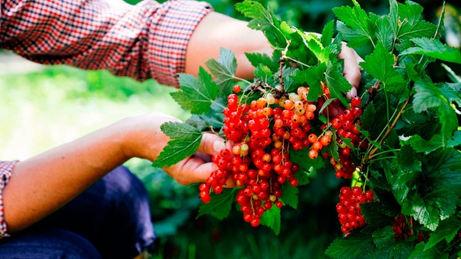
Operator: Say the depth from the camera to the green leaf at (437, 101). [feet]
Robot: Depth: 3.8 feet.
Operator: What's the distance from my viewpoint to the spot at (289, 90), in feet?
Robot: Estimated at 4.7 feet.
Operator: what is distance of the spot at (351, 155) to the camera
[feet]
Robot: Approximately 4.6 feet.
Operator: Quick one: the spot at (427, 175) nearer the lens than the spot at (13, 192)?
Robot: Yes
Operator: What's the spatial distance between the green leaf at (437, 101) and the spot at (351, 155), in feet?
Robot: roughly 0.8 feet
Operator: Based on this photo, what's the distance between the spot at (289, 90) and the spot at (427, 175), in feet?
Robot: 0.9 feet or so.
